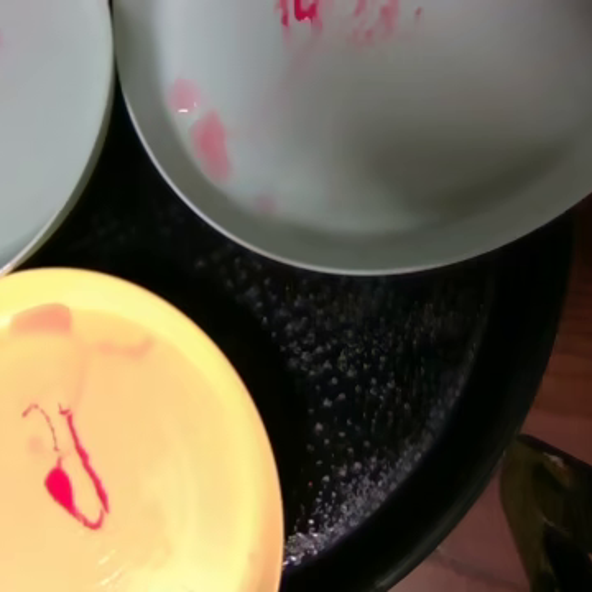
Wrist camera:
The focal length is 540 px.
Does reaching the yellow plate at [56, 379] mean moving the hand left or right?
left
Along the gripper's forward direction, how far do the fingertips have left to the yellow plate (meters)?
about 0.114 metres
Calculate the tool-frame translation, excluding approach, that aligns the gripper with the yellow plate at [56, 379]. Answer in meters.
0.069 metres left, 0.053 metres down
